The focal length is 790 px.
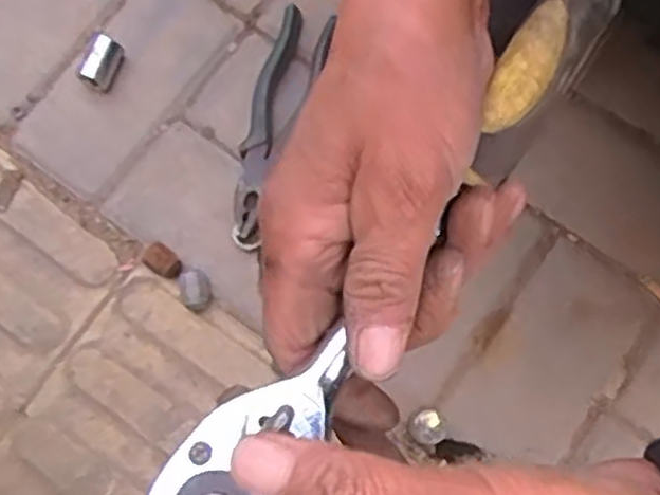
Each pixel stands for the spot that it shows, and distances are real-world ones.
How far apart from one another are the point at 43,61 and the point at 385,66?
50.5 centimetres

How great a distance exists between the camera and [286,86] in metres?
0.63

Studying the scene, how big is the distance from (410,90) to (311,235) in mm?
52

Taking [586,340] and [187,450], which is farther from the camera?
[586,340]

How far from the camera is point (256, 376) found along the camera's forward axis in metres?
0.59

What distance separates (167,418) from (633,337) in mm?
351

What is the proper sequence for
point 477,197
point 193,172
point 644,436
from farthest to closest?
1. point 193,172
2. point 644,436
3. point 477,197

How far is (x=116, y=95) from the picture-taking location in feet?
2.09

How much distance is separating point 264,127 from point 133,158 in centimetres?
10.9

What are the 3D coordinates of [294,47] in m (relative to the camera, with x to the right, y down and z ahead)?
(-0.029, -0.162, 0.641)

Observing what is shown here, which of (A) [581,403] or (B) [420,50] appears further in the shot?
(A) [581,403]

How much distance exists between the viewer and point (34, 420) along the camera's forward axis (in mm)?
587

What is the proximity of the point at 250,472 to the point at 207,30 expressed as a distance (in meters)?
0.51

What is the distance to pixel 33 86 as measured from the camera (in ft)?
2.12

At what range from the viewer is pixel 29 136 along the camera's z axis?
63.6cm

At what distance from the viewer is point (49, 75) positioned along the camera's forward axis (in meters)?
0.65

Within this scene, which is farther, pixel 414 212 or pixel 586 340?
pixel 586 340

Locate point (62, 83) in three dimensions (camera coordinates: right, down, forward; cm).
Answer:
(-21.6, -13.3, 64.7)

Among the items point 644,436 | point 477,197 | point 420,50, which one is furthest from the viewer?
point 644,436

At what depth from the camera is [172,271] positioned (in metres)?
0.59

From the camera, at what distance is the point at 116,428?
0.58 metres

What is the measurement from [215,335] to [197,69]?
220 mm

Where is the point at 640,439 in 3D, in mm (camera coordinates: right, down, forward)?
(224, 138, 563)
